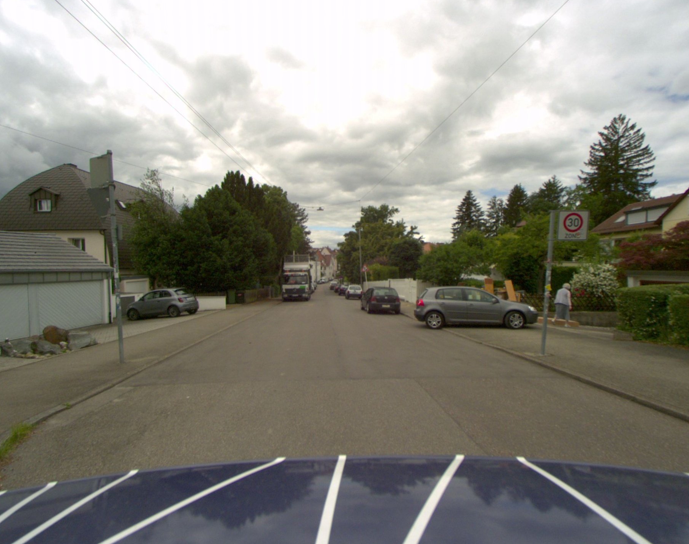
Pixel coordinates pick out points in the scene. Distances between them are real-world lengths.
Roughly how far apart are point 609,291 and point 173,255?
24375 mm

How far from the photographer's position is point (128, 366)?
7.15 meters

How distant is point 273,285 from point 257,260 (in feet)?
52.1

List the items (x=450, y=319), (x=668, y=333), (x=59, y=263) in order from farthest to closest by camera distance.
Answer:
1. (x=59, y=263)
2. (x=450, y=319)
3. (x=668, y=333)

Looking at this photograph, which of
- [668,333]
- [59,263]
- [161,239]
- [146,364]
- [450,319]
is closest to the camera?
[146,364]

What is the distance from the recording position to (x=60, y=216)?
24.3 m

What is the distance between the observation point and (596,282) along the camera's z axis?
14.8 m

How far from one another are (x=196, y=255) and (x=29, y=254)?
9426 millimetres

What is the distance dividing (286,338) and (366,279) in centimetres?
4037

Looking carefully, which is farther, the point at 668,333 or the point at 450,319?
the point at 450,319

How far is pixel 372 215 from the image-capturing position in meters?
60.7

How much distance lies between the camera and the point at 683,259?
49.4 feet

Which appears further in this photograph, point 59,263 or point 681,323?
point 59,263

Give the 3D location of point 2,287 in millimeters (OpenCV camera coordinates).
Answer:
(-12356, 581, 12480)

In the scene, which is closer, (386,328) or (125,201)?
(386,328)

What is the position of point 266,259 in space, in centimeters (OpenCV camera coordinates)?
(-571, -86, 2536)

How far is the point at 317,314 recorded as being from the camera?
1795 cm

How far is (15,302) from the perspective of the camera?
42.4 ft

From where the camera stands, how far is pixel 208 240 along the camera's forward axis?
22721 millimetres

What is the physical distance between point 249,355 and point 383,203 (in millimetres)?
57647

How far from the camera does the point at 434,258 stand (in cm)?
2065

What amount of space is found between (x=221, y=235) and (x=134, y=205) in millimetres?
7266

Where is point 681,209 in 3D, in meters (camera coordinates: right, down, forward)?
(30.85, -5.70, 32.15)
